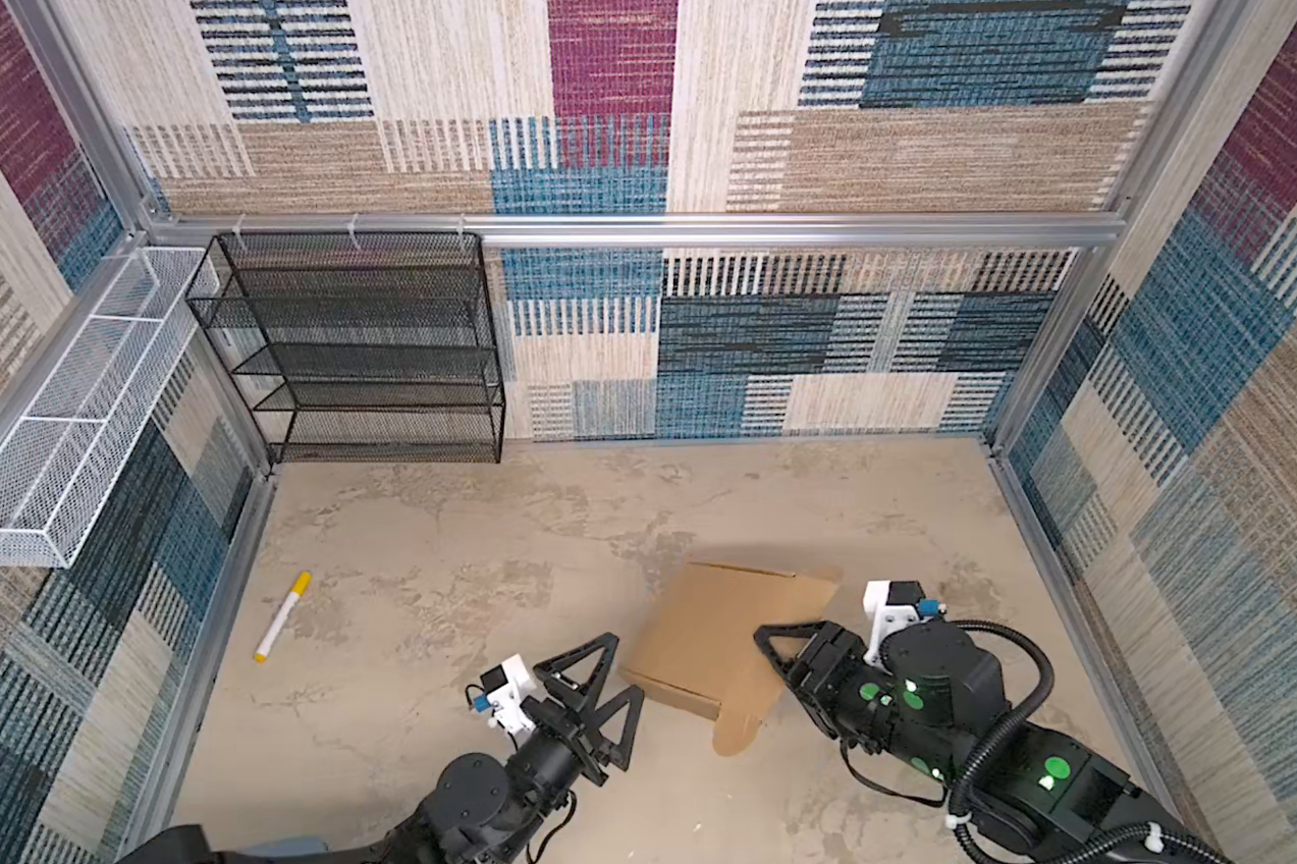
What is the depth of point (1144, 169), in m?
0.920
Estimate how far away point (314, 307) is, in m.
1.063
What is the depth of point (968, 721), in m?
0.532
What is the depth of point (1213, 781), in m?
0.862
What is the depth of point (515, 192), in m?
0.951
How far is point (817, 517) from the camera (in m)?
1.151
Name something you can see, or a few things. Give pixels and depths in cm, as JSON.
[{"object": "black wire mesh shelf", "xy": [348, 345], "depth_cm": 112.6}, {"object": "white wire mesh basket", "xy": [43, 492], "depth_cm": 71.8}]
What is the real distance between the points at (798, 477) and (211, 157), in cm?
89.4
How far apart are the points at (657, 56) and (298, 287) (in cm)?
55.0
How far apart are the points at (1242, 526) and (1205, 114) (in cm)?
46.0
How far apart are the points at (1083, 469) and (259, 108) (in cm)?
115.3
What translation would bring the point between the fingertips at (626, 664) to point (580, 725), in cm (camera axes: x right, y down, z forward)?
-4.1, 3.6, -8.6
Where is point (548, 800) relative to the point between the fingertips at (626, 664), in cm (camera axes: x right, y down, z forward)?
-6.9, 10.2, -7.8
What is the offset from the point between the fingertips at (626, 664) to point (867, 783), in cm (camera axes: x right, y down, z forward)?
19.1, 7.2, -12.2
